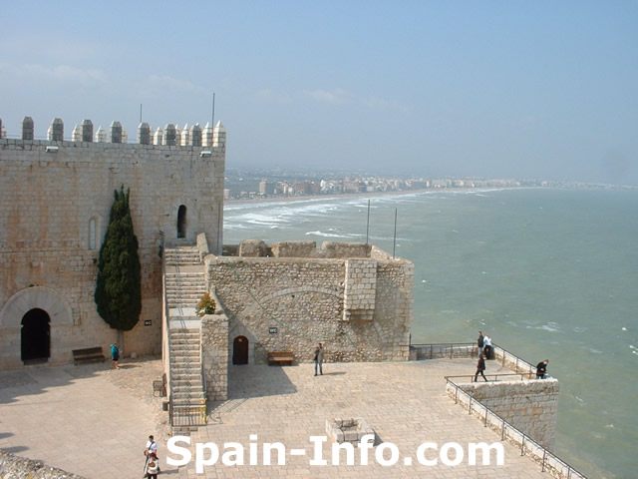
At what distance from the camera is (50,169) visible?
20219 millimetres

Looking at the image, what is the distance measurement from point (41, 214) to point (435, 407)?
12.6m

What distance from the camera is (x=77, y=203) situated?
67.8ft

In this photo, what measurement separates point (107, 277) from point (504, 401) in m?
12.3

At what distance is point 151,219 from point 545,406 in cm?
1331

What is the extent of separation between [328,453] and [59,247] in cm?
1073

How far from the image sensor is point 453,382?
757 inches

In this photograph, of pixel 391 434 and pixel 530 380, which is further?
pixel 530 380

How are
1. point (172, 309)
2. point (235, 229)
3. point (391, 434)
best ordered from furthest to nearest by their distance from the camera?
point (235, 229)
point (172, 309)
point (391, 434)

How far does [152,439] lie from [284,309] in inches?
284

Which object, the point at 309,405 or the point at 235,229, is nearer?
the point at 309,405

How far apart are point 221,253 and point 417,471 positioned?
1150 centimetres

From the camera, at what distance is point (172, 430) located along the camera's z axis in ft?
51.4

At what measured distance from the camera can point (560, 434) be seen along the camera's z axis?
2736 centimetres

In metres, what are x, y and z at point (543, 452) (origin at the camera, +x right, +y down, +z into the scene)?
(4.94, 4.68, 15.02)

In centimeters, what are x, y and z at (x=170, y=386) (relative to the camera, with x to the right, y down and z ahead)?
(-362, 360, 1670)

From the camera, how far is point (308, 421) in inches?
649

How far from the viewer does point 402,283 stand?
21109 mm

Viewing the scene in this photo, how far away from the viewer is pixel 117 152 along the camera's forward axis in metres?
21.2

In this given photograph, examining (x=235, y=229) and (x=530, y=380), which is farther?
(x=235, y=229)

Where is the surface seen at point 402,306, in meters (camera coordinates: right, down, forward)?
(2.58, 2.09, 21.20)

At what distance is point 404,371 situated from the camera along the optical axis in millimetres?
20531

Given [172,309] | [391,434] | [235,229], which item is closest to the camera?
[391,434]
